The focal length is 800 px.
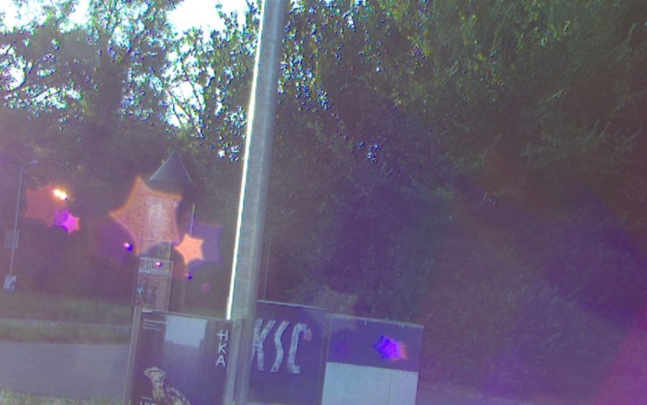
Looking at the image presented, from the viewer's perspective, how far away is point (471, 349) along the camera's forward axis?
15568 mm

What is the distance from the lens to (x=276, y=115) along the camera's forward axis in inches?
188

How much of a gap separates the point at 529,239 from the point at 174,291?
10.7m

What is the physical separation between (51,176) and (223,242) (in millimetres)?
17760

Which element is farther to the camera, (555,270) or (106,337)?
(106,337)

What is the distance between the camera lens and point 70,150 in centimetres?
5172

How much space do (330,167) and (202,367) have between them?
43.7 ft

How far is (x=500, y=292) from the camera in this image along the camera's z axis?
15624 mm

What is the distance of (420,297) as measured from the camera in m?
16.5

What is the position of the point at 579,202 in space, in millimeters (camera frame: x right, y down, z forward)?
(4722, 54, 15630)

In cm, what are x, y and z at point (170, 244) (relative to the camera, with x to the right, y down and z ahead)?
(-436, 113, 2253)

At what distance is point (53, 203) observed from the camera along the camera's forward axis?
4906 centimetres

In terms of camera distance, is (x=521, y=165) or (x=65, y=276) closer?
(x=521, y=165)

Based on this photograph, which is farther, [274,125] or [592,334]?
[592,334]

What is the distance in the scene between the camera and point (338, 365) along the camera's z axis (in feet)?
30.5

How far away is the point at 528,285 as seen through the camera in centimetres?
1549

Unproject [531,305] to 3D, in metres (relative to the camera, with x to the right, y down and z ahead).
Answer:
(3.84, 1.85, 15.18)

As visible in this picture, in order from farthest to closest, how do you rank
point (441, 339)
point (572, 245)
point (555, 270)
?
point (555, 270)
point (441, 339)
point (572, 245)

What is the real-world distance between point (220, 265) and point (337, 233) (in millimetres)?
47066

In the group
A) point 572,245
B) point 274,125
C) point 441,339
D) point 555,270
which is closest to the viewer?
point 274,125

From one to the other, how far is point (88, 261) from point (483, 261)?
44.2 meters

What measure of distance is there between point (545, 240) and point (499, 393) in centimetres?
294

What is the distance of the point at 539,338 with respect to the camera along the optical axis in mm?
15098
